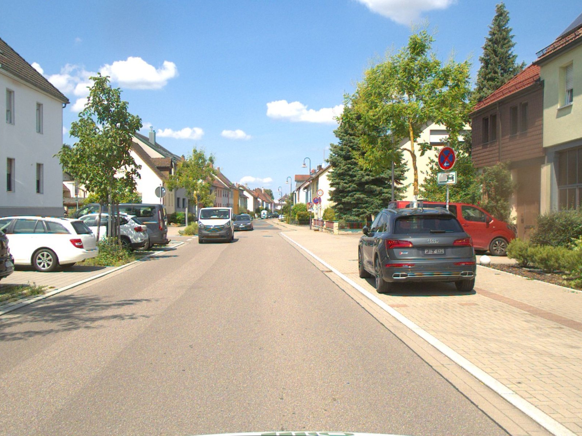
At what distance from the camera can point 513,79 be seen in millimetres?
28254

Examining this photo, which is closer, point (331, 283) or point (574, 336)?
point (574, 336)

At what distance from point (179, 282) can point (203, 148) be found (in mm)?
37086

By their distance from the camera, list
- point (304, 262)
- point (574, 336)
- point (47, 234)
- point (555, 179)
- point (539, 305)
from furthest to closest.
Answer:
point (555, 179), point (304, 262), point (47, 234), point (539, 305), point (574, 336)

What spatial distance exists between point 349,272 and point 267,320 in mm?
7518

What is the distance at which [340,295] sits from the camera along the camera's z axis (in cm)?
1131

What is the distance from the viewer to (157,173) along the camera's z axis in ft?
222

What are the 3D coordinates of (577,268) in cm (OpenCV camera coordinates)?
(625, 105, 1297)

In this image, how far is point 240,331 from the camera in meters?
7.69

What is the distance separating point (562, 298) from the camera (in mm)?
10553

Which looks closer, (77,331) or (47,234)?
(77,331)

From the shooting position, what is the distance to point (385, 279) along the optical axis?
1143 cm

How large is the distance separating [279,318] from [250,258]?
1204 cm

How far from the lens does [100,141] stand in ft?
61.7

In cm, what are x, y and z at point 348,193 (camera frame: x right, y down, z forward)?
(444, -185, 4577)

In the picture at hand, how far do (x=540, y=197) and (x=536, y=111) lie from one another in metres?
3.12

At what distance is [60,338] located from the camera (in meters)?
7.27

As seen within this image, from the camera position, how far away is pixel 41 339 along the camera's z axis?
288 inches

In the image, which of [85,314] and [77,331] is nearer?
[77,331]

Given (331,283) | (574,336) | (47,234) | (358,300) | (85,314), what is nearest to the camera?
(574,336)

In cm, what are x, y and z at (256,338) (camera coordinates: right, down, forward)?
(-43, 142, 726)

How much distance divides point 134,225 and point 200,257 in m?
3.30

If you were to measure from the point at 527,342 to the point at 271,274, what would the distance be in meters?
9.05
